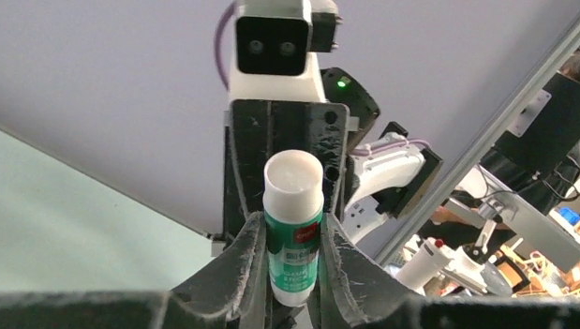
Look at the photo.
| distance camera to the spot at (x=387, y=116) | 32.5in |
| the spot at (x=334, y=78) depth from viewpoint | 12.4in |
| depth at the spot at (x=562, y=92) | 33.4in |
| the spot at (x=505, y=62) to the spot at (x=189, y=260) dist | 28.6in |
